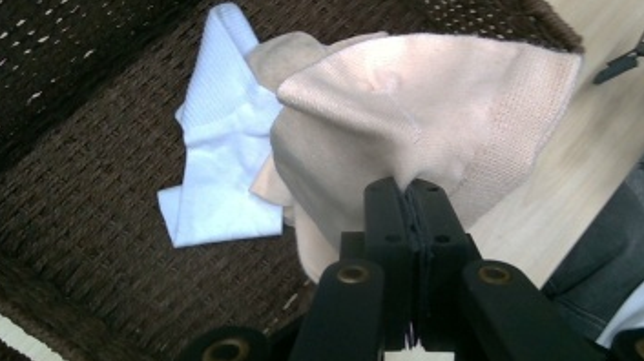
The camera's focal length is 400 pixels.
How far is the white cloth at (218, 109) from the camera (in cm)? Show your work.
True size ≈ 18.3 cm
Opposite edges: (217, 6), (221, 239)
Apparent size = √((221 − 217)² + (239 − 6)²) = 233 px
Distance from the camera = focal length × true size / apparent size = 400 × 18.3 / 233 = 31.4 cm
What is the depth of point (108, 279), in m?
0.302
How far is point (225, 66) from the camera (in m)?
0.304
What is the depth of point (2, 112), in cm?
26.4
